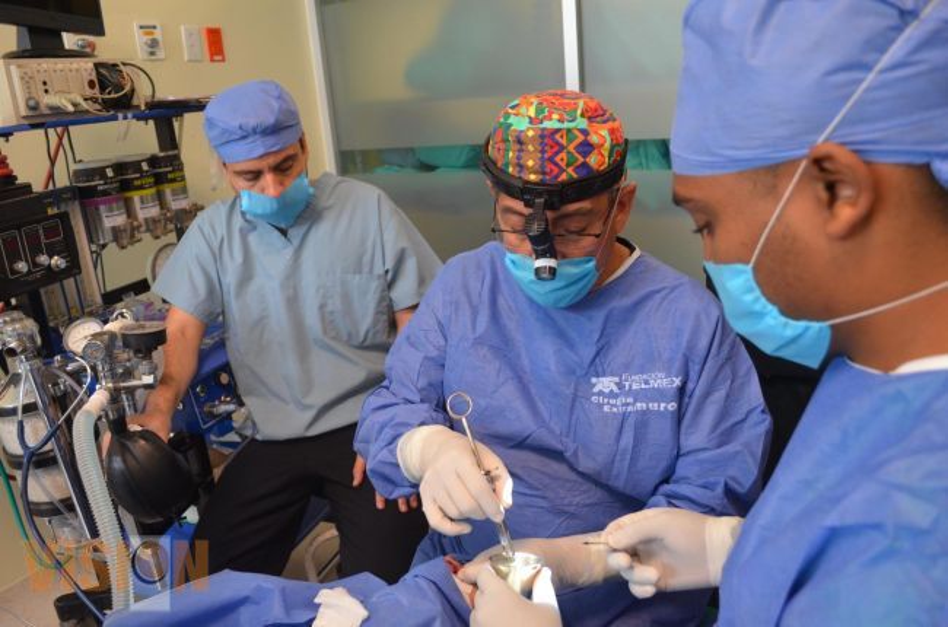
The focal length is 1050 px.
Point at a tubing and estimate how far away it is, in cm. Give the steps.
Position in the image: (102, 497)
Opposite edges: (85, 404), (123, 608)
Size in pixels = √((123 - 85)² + (608 - 404)²) = 208 px
Real size ≈ 27.3 cm
Distance from the camera = focal length × real size / size in pixels = 1050 × 27.3 / 208 = 137.8 cm
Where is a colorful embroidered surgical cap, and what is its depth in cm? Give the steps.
Position in the image: (556, 137)
Opposite edges: (489, 140), (622, 134)
Size in pixels = √((622 - 489)² + (140 - 134)²) = 133 px
Real size ≈ 16.7 cm
Distance from the camera = focal length × real size / size in pixels = 1050 × 16.7 / 133 = 131.8 cm
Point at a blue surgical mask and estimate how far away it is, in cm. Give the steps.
Position in the image: (766, 317)
Opposite edges: (705, 267), (821, 362)
Size in pixels = √((821 - 705)² + (362 - 267)²) = 150 px
Real size ≈ 14.2 cm
Distance from the camera = focal length × real size / size in pixels = 1050 × 14.2 / 150 = 99.4 cm
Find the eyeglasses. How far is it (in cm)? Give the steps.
Position in the image: (557, 236)
Opposite edges: (492, 232), (607, 228)
Size in pixels = √((607 - 492)² + (232 - 228)²) = 115 px
Real size ≈ 15.0 cm
Distance from the camera = focal length × real size / size in pixels = 1050 × 15.0 / 115 = 137.0 cm
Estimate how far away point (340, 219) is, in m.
1.89
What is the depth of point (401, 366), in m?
1.48
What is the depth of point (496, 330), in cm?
143.6
